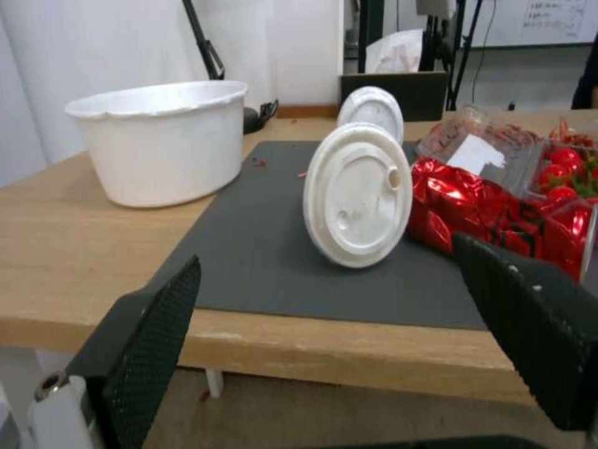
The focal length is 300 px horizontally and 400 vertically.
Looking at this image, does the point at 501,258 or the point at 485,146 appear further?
the point at 485,146

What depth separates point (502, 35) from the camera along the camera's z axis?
2.283 m

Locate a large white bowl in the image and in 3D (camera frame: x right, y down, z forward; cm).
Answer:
(159,143), at (-15.4, -7.1, 33.8)

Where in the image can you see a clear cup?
(372,109)

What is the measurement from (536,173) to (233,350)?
35.3cm

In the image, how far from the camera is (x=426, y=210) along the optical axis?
268 millimetres

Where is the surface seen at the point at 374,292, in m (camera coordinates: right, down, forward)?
(0.059, 0.037, 0.235)

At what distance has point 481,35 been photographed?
230.4 centimetres

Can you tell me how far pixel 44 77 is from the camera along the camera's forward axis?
0.870 meters

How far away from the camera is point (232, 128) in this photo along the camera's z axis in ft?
1.305

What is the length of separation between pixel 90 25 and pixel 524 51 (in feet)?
9.782

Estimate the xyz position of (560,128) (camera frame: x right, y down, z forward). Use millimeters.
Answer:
(415, -118, 475)

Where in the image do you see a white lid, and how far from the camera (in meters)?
(357, 194), 0.234 meters

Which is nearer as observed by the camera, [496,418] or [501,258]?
[501,258]

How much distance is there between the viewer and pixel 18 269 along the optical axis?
0.294 metres

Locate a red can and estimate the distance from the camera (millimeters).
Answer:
(485, 208), 248 millimeters

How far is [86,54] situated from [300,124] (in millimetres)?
628

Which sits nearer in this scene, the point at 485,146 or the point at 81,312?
the point at 81,312

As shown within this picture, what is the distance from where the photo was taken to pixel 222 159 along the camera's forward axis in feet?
1.297

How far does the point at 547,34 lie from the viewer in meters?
2.244

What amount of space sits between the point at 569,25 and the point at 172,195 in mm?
3025
